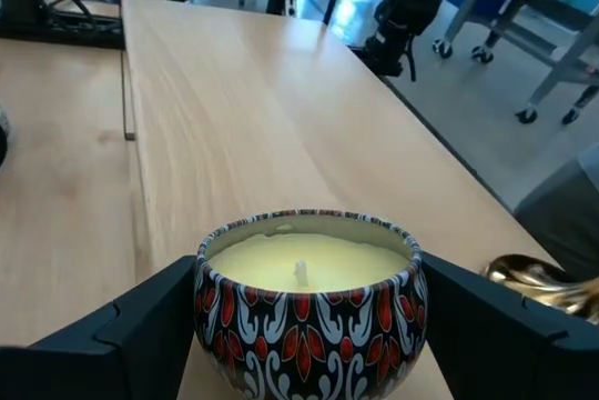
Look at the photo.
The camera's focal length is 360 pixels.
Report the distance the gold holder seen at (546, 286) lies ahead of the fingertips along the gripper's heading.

3.4cm

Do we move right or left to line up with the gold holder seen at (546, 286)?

Right

